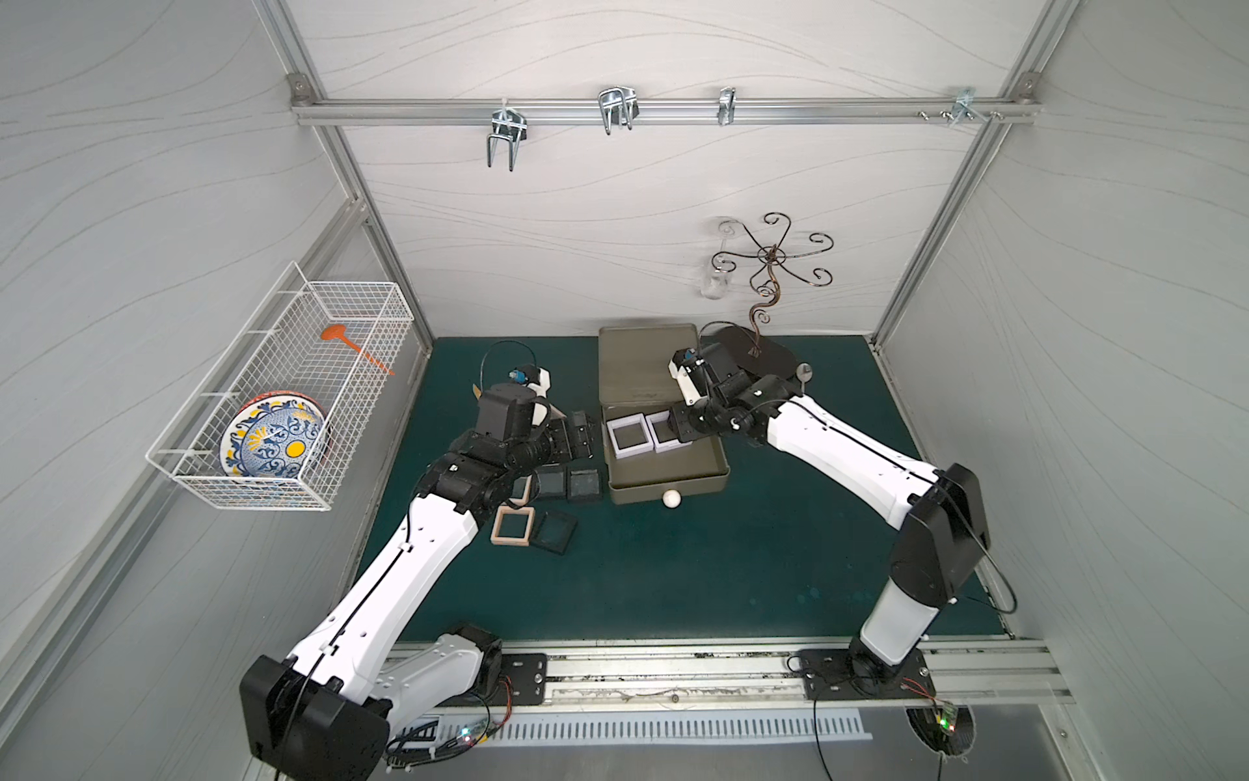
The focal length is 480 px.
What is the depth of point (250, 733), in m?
0.398
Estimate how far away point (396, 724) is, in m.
0.483
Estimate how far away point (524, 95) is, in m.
0.815
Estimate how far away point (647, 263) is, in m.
1.113
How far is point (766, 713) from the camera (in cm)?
73.1
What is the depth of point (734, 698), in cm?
74.1
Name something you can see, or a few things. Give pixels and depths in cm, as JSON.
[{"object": "clear wine glass", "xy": [725, 230], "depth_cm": 97.4}, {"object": "blue yellow patterned plate", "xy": [271, 433], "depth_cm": 63.3}, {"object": "orange plastic spoon", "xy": [335, 332], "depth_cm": 79.4}, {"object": "metal single hook", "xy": [726, 107], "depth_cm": 79.9}, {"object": "white vent strip", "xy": [423, 731], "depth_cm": 73.1}, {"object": "metal hook", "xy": [964, 101], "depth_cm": 78.0}]
